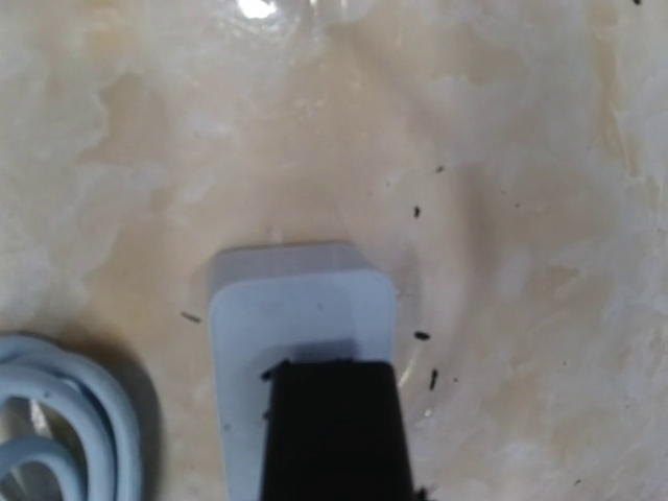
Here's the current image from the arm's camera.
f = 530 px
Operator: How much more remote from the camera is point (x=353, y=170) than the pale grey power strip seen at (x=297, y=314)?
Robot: Approximately 0.9 inches.
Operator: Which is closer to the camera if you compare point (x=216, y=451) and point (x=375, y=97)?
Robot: Point (x=375, y=97).
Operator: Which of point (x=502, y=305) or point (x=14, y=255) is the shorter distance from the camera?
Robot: Point (x=14, y=255).
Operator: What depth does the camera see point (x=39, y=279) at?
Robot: Approximately 4.9 inches.
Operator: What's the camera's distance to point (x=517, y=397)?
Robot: Approximately 7.2 inches.
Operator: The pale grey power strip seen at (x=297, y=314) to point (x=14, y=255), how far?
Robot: Approximately 2.9 inches.
